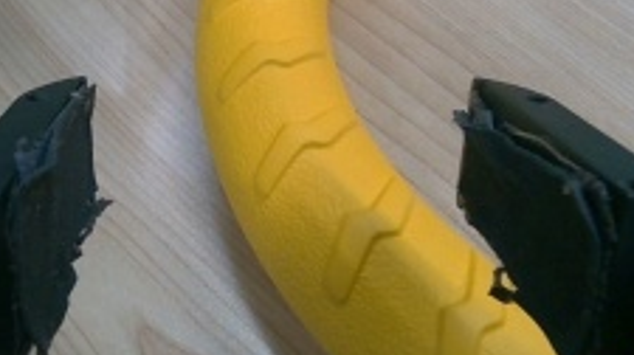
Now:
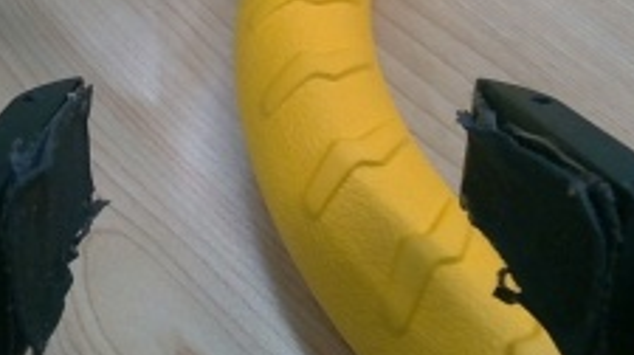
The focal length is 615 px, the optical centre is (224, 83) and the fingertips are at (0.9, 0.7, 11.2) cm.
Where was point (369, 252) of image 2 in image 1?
[315, 228]
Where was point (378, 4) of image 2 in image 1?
out of view
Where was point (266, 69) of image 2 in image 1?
[222, 57]
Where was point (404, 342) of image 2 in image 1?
[345, 311]
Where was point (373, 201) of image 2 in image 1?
[319, 179]
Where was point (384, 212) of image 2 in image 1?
[330, 190]
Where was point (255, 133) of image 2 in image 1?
[211, 119]
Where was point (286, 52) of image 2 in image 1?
[241, 41]
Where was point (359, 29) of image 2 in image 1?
[314, 20]
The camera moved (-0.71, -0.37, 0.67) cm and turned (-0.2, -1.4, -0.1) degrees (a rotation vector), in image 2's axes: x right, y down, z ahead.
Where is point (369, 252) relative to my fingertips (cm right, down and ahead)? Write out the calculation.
Same point in image 1: (315, 228)
Lens distortion: small
With the camera's turn undone = (315, 228) rotated by (0.2, 1.4, 0.1) degrees = (330, 226)
Disparity in x = 330 - 369 = -39 px
Pixels from centre = 330 - 224 = 106 px
Depth = (focal length × move right - pixels from centre × move ahead) / disparity = (615 × (-0.71) - 106 × 0.67) / (-39) = (-436.65 - 71.02) / (-39) = -507.67 / (-39) = 13.0 cm
Right of the camera = (x - centre x) × depth / focal length = (369 - 224) × 13.0 / 615 = 3.1 cm
Down from the camera = (y - centre y) × depth / focal length = (252 - 83) × 13.0 / 615 = 3.6 cm
From the fingertips = (right, down, depth) - fingertips = (3.1, 3.6, 13.0) - (0.9, 0.7, 11.2) = (2.2, 2.9, 1.8) cm
Would the fingertips close on that exact spot? no
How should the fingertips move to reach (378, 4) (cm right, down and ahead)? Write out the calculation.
Same point in image 1: out of view, so can't triangulate
Depth by eye ≈ 21.9 cm
Right of the camera = (x - centre x) × depth / focal length = (378 - 224) × 21.9 / 615 = 5.5 cm
Down from the camera = (y - centre y) × depth / focal length = (4 - 83) × 21.9 / 615 = -2.8 cm
From the fingertips = (right, down, depth) - fingertips = (5.5, -2.8, 21.9) - (0.9, 0.7, 11.2) = (4.6, -3.5, 10.7) cm
Would the fingertips close on that exact spot? no
